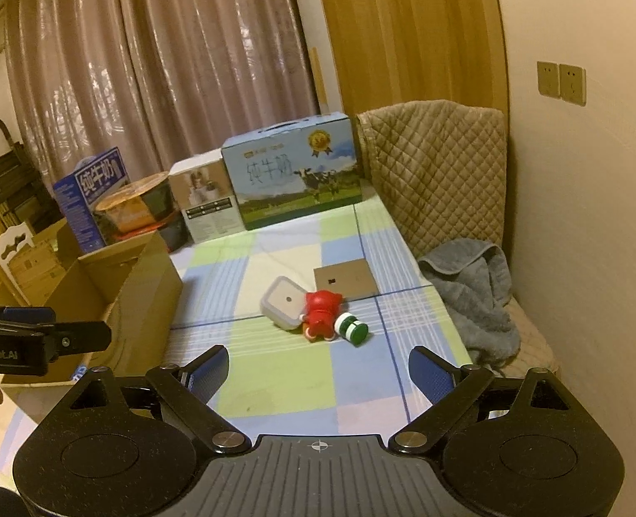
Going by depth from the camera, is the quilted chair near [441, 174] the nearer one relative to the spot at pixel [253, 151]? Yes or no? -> no
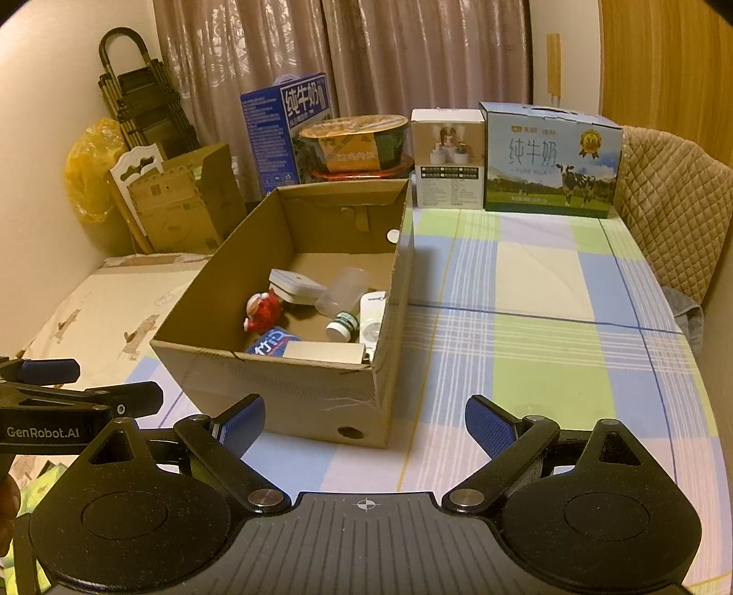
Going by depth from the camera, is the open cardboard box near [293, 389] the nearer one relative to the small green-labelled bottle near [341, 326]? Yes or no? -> yes
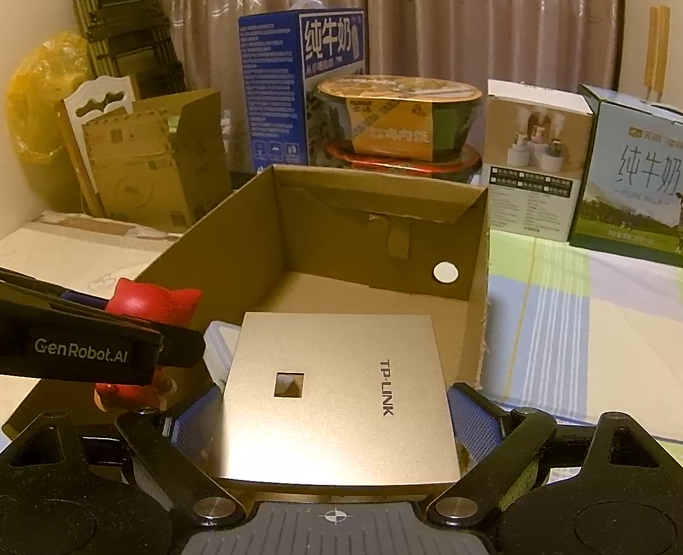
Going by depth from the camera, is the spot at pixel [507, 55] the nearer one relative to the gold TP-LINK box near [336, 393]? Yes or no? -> no
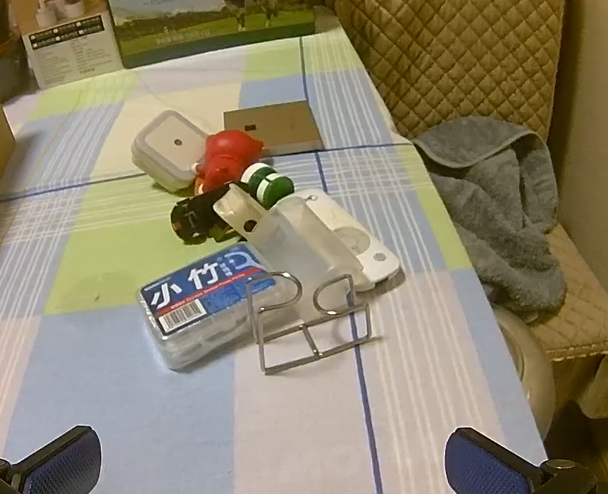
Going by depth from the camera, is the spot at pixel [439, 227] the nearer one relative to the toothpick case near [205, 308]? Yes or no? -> no
